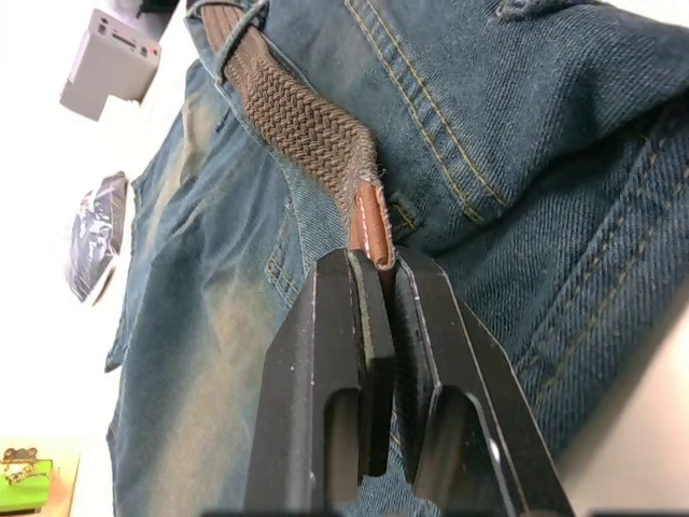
Comparing the point at (636, 213) and the point at (272, 64), the more distant object is the point at (272, 64).
Measured from the camera, the point at (412, 366) is 6.5 cm away.
From the lens, the point at (679, 163) is about 7.8 cm away.
The point at (364, 445) and the point at (269, 236) differ in depth, and the closer of them is the point at (364, 445).
Measured from the camera, the point at (622, 173) is 8.4 cm away.
